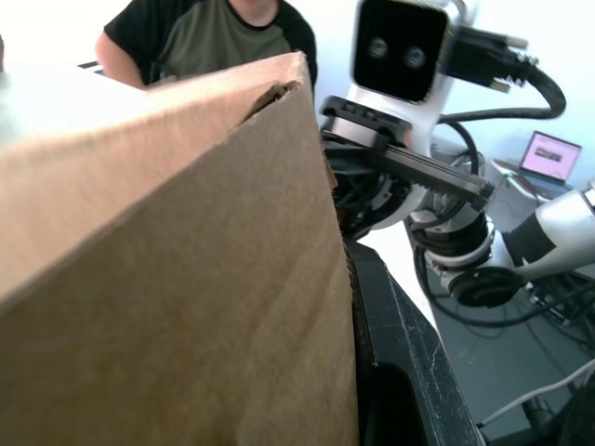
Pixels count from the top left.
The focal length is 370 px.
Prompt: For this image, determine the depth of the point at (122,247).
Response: 40 millimetres

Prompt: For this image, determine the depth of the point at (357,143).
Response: 162 millimetres

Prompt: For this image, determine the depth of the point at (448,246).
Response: 314 millimetres

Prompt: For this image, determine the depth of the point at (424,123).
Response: 172 millimetres

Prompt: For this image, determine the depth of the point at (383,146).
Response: 161 millimetres

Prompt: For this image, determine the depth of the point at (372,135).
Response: 162 millimetres

